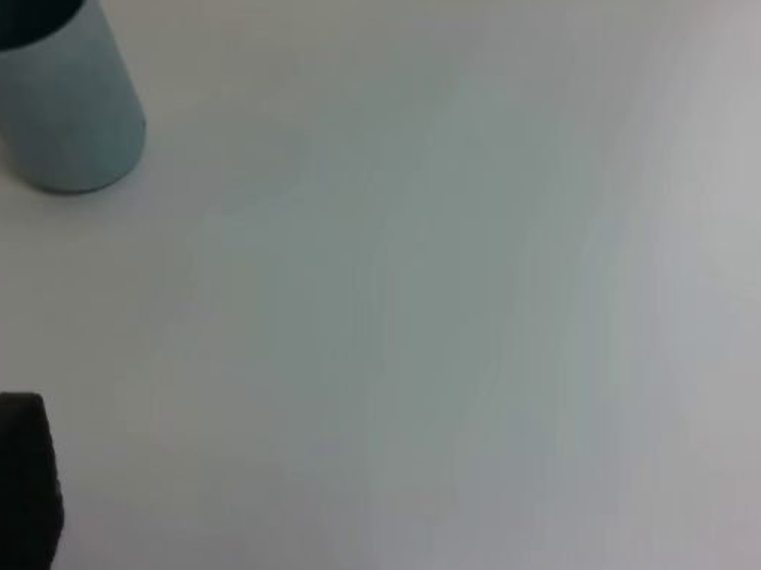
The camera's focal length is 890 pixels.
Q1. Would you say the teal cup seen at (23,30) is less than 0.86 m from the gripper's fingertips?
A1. yes

